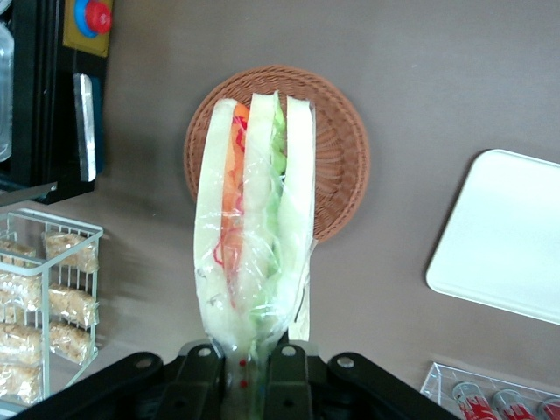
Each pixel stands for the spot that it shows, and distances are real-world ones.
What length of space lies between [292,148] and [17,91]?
48.0cm

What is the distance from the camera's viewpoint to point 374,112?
1.774ft

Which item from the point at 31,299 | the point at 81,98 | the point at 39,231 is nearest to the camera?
the point at 81,98

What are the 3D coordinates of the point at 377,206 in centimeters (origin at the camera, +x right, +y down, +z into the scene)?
(16.5, -1.3, 58.8)

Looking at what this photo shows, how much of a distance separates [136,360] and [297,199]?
3.08 inches

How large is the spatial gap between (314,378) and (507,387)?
2.504 feet

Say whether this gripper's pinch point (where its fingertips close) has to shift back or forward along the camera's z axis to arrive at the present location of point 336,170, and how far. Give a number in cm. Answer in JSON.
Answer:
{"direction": "forward", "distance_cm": 40.3}

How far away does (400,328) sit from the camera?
656 mm

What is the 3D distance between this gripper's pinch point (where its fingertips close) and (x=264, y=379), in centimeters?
5.0

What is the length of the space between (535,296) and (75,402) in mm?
725

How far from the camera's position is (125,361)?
10.9 cm

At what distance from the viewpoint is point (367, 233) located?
60.5 centimetres

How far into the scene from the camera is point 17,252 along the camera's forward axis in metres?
0.59

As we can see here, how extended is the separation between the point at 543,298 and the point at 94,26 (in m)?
0.85

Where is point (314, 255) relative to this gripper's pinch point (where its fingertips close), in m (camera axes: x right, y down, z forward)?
(0.072, 0.023, 0.466)

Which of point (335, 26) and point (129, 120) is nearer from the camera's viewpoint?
point (335, 26)

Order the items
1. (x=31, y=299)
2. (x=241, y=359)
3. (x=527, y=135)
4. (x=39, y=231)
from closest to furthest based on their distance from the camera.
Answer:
(x=241, y=359) → (x=527, y=135) → (x=31, y=299) → (x=39, y=231)

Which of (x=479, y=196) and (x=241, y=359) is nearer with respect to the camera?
(x=241, y=359)

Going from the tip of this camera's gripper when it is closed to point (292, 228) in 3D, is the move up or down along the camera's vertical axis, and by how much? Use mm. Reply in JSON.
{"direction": "up", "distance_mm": 47}

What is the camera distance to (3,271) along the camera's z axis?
1.769 ft

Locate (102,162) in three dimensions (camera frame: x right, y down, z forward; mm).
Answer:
(-309, -90, 581)

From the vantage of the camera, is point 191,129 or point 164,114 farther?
point 164,114

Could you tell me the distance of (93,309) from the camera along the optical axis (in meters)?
0.69

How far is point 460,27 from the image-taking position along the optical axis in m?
0.49

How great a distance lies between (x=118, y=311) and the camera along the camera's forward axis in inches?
28.58

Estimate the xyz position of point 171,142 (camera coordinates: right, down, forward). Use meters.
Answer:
(-0.195, -0.127, 0.596)

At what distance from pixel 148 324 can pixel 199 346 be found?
2.255 ft
